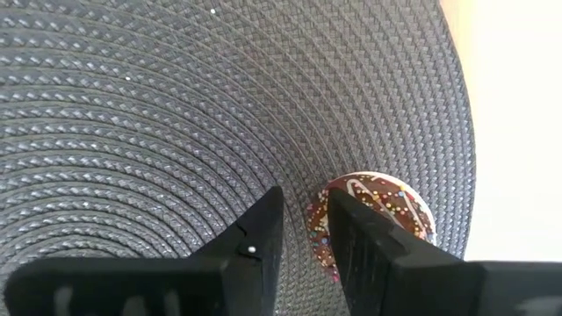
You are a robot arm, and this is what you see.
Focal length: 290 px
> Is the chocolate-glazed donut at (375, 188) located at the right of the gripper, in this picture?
Yes.
